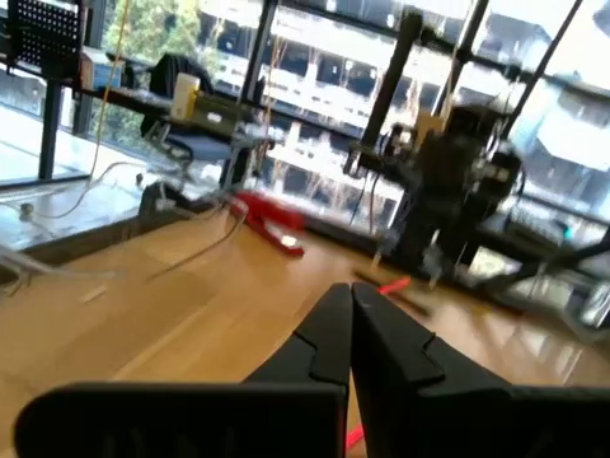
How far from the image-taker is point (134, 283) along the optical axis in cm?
45.8

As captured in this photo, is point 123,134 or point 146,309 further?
point 123,134

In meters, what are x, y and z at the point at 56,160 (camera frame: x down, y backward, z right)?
(-0.493, -3.005, -1.804)

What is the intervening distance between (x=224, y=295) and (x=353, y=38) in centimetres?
282.9

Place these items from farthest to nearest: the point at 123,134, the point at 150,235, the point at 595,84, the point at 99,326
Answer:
the point at 123,134, the point at 595,84, the point at 150,235, the point at 99,326

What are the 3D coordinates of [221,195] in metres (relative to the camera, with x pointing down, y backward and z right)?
(-0.064, -0.788, -0.158)

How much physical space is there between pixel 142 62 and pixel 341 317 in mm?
3180

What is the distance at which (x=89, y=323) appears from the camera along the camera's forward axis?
37.5 cm

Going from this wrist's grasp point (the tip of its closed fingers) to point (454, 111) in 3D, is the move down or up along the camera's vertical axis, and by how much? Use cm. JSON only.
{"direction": "up", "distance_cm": 19.3}

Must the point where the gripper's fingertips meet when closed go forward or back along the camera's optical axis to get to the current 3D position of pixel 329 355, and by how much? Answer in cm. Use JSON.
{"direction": "back", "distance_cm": 4.4}

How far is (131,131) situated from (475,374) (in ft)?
12.228

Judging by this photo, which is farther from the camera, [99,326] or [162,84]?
[162,84]

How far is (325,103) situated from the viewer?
3022 millimetres

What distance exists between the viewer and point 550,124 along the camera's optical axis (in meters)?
2.697

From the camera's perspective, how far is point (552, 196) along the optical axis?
110.69 inches

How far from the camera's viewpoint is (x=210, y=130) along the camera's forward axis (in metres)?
2.117

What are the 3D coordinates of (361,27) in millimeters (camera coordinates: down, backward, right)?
(-1405, -2868, 395)

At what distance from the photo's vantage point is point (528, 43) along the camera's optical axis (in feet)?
8.114

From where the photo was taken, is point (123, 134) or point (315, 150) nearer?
point (315, 150)

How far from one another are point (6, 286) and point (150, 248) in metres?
0.179

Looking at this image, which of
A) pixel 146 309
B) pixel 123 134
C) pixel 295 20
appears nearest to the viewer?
pixel 146 309

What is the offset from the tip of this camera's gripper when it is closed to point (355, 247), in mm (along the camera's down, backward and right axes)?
(15, -676, 84)

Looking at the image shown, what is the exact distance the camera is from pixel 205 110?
6.858 feet

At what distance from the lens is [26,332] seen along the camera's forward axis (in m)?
0.342

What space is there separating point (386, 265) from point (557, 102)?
101.46 inches

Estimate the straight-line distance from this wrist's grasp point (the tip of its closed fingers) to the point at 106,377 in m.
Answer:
0.288

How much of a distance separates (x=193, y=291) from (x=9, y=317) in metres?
0.178
